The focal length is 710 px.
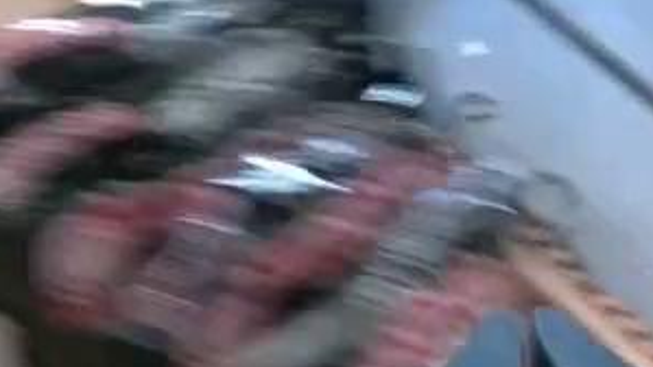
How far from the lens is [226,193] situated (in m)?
0.189

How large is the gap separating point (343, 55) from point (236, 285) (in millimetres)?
85

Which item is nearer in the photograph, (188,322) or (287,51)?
(188,322)

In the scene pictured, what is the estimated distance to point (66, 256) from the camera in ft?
0.597

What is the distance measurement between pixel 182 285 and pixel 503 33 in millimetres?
1678

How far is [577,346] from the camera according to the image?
83 millimetres

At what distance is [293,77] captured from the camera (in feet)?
0.714

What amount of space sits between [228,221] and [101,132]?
3.9 centimetres

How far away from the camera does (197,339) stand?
0.173 meters

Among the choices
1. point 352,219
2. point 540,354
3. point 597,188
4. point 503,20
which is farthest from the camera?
point 503,20

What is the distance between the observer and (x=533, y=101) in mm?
1609

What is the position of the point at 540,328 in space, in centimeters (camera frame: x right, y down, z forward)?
(2.8, 1.9, 8.9)

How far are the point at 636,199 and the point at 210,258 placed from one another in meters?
1.474

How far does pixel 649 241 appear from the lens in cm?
140.6

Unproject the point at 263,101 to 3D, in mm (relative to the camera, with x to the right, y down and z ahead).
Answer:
(-17, -23, 211)

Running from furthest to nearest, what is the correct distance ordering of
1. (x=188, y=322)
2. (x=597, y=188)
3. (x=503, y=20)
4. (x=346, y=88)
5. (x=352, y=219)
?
(x=503, y=20), (x=597, y=188), (x=346, y=88), (x=352, y=219), (x=188, y=322)

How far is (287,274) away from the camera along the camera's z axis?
0.599 ft

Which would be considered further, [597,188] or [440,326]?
[597,188]

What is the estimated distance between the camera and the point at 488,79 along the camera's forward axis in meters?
1.628

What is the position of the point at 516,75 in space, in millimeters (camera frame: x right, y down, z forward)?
(452, -258, 1651)

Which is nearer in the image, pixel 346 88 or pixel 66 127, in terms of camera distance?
pixel 66 127

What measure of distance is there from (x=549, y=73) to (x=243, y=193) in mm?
1608

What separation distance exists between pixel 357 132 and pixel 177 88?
5.0 centimetres
